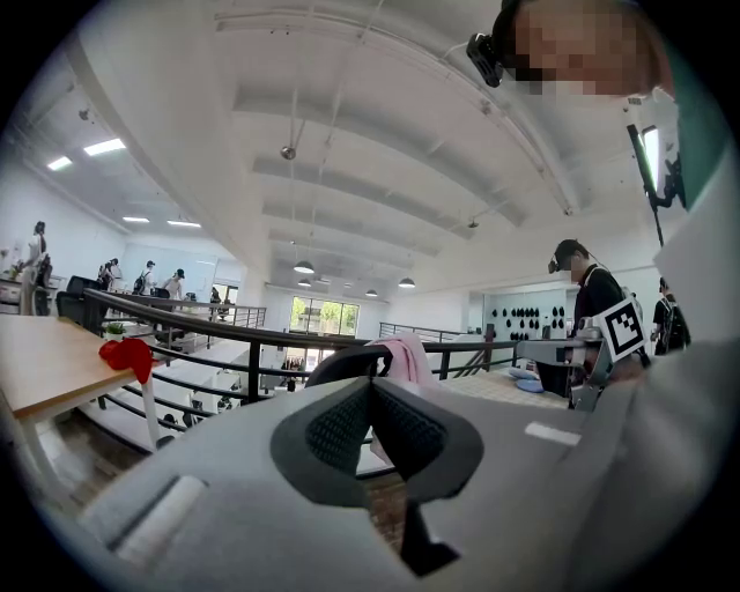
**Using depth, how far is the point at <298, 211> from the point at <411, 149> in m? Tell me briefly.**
Just about 3.52m.

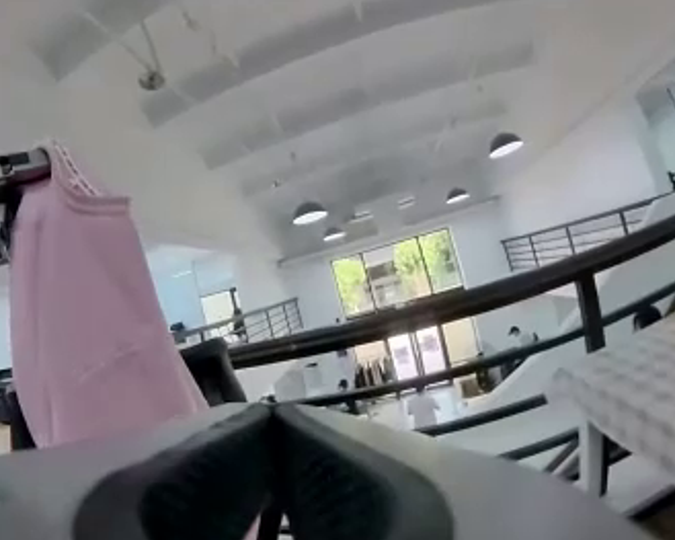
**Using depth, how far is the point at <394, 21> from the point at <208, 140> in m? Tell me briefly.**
Just about 3.27m.

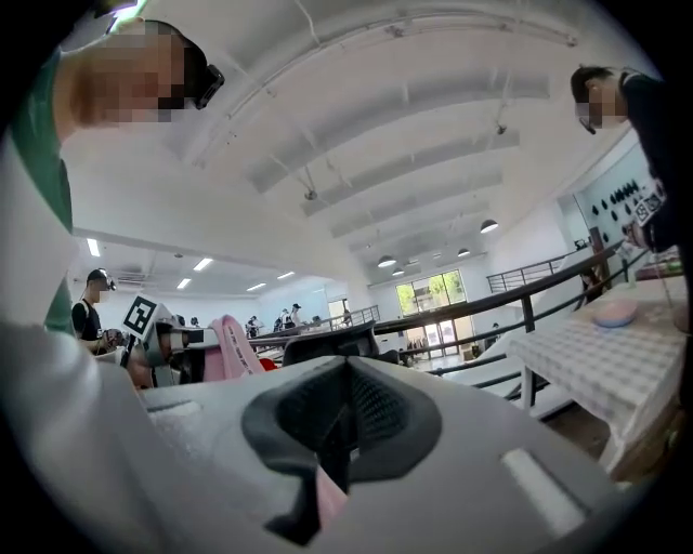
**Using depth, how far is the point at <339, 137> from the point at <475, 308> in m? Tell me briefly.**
Just about 2.93m.

